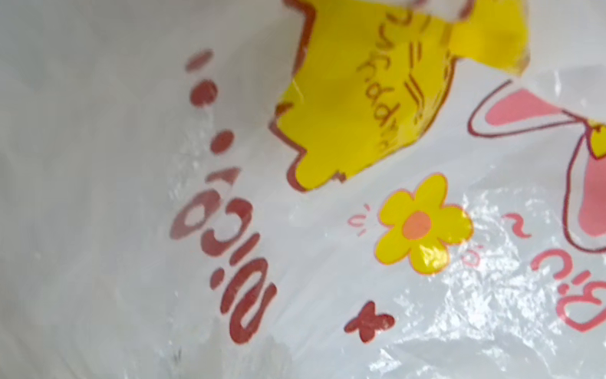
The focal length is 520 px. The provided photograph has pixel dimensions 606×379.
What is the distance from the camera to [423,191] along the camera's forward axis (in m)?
0.16

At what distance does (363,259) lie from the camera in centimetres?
16.3

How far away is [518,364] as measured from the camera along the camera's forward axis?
0.630 feet

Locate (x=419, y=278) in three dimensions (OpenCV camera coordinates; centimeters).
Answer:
(3.4, 2.6, 17.6)

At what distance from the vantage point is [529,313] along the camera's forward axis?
0.19 m

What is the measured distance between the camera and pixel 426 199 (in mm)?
161

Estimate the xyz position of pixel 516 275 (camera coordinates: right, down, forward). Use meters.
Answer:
(0.064, 0.025, 0.182)

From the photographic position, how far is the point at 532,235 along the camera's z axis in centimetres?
17.7

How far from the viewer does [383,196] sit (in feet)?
0.50

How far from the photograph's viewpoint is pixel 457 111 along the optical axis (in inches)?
5.49

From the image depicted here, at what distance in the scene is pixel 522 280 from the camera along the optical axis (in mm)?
183

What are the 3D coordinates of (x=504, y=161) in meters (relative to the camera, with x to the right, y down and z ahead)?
(0.054, -0.008, 0.161)
